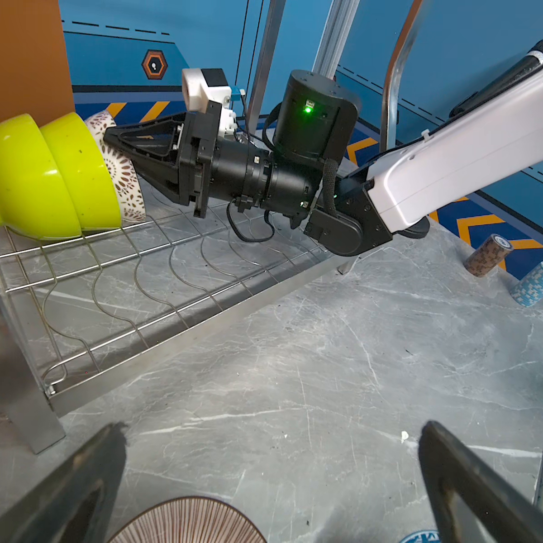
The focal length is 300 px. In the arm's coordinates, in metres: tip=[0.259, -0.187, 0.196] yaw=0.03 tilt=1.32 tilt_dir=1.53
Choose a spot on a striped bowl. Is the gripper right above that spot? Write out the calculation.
Striped bowl: at (188, 522)
Where the gripper would land: (214, 527)
Error right in the picture: about -0.015 m
Error up in the picture: about 0.002 m
Picture right, in the arm's axes = (cos(yaw), sin(yaw)) = (cos(0.03), sin(0.03)) = (1.000, 0.030)
Picture up, in the arm's axes = (-sin(yaw), cos(yaw)) = (-0.030, 1.000)
Move = error right * picture right + error up * picture up = -0.015 * (1.000, 0.030) + 0.002 * (-0.030, 1.000) = (-0.015, 0.002) m
Target = tip + move = (0.259, -0.187) + (-0.015, 0.002) = (0.244, -0.185) m
Length of the move = sqrt((-0.015)^2 + 0.002^2) = 0.015 m
Lined up (within 0.02 m)? 0.015 < 0.02, so yes
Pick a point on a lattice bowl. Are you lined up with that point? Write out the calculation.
Lattice bowl: at (124, 183)
Where the gripper would land: (214, 527)
Error right in the picture: about -0.129 m
Error up in the picture: about 0.233 m
Picture right, in the arm's axes = (cos(yaw), sin(yaw)) = (cos(0.03), sin(0.03)) = (1.000, 0.030)
Picture up, in the arm's axes = (-sin(yaw), cos(yaw)) = (-0.030, 1.000)
Move = error right * picture right + error up * picture up = -0.129 * (1.000, 0.030) + 0.233 * (-0.030, 1.000) = (-0.136, 0.229) m
Target = tip + move = (0.259, -0.187) + (-0.136, 0.229) = (0.123, 0.042) m
Length of the move = sqrt((-0.136)^2 + 0.229^2) = 0.266 m
Lined up (within 0.02 m)? 0.266 >= 0.02, so no
